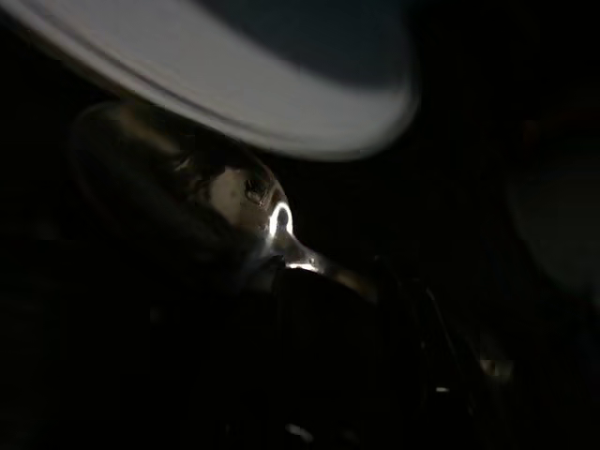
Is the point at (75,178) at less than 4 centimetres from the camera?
No.
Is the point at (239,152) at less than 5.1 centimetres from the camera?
No.
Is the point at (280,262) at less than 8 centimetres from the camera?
No.
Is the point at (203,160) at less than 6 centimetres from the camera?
No.
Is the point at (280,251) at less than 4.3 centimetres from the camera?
No.
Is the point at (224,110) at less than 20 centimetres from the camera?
Yes.
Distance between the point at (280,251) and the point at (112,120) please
Around 5.6 centimetres.
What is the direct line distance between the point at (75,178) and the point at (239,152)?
Around 4.3 centimetres.
